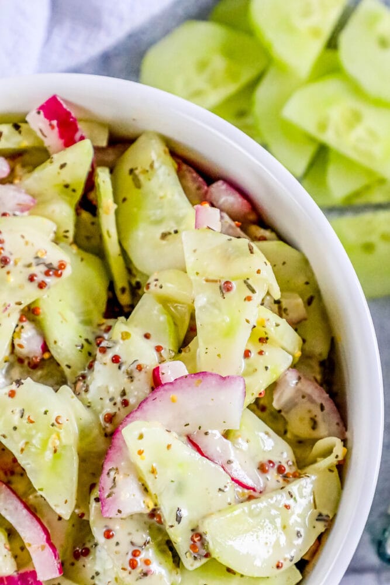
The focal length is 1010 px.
Not the length, the width: how wide is the cucumber slice at column 178, row 484 (inches)?
Around 0.6 inches across.
